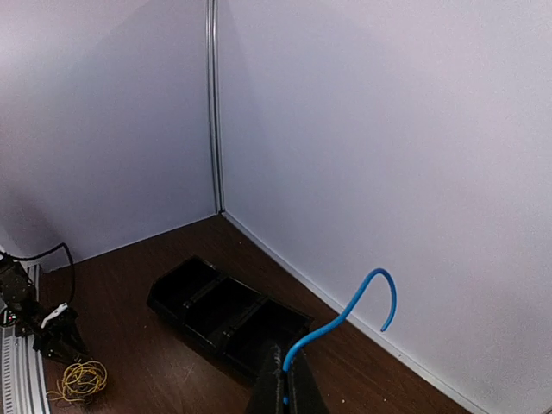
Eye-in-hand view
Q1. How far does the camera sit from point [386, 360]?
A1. 555 mm

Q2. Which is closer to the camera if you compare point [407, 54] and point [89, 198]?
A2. point [407, 54]

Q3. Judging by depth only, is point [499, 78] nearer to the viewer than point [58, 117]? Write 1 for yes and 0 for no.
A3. 1

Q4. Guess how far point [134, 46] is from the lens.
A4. 703 mm

